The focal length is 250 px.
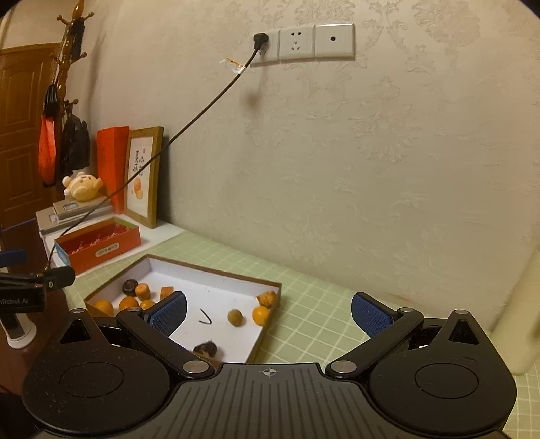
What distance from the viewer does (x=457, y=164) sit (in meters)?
0.36

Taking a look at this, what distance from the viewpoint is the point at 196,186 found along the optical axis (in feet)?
2.48

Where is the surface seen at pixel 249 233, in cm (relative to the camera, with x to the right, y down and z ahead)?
(-5.4, 0.1, 68.8)

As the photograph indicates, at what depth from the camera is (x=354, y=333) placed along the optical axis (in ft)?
1.35

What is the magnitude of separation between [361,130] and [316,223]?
23.1cm

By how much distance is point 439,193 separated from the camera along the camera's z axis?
1.299 feet

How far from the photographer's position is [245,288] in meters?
0.50

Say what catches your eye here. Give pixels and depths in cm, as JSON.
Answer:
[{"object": "orange", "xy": [260, 315], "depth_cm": 42.1}, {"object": "greenish-yellow fruit", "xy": [234, 317], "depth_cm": 41.9}]

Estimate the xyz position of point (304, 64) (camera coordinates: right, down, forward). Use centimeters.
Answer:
(7.5, -36.9, 45.8)

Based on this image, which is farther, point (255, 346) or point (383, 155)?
point (383, 155)

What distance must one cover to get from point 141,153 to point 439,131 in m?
0.90

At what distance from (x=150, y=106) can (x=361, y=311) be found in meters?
0.98

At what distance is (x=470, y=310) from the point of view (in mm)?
402

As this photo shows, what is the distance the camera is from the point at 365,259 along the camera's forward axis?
525 mm

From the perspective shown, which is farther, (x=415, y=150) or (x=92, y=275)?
(x=92, y=275)

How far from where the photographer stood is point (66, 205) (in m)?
0.82

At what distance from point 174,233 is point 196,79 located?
0.49 meters

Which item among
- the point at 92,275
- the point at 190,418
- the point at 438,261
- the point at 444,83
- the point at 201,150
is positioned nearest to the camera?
the point at 190,418
